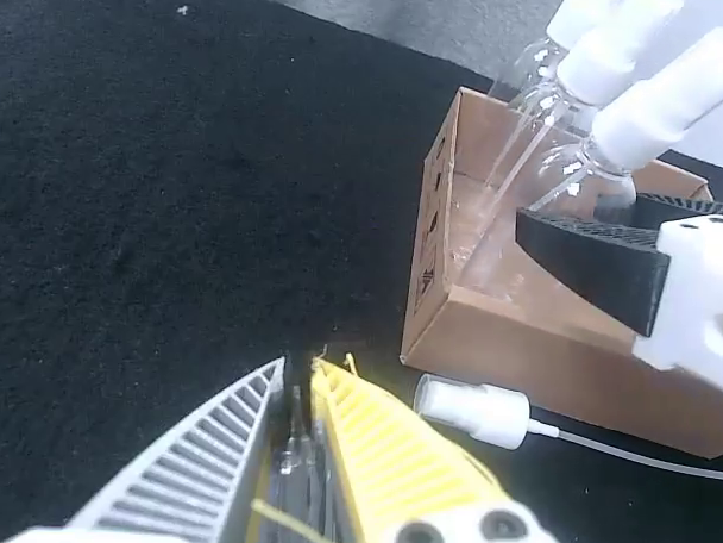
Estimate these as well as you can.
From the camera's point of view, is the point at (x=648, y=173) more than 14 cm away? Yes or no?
yes
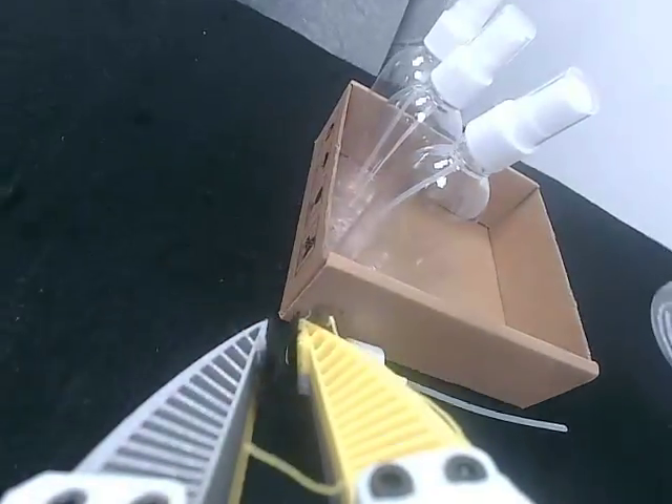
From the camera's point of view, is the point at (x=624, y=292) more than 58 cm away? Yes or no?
no
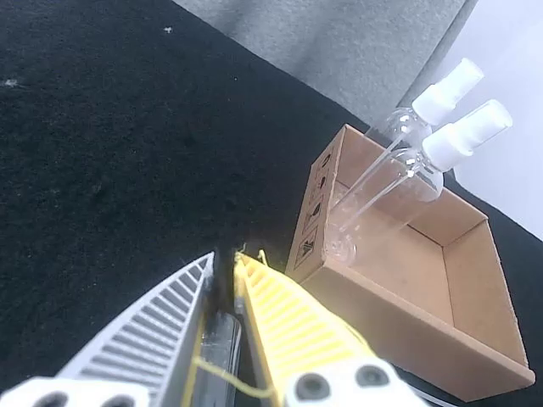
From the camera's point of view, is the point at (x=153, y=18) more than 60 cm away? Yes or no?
no
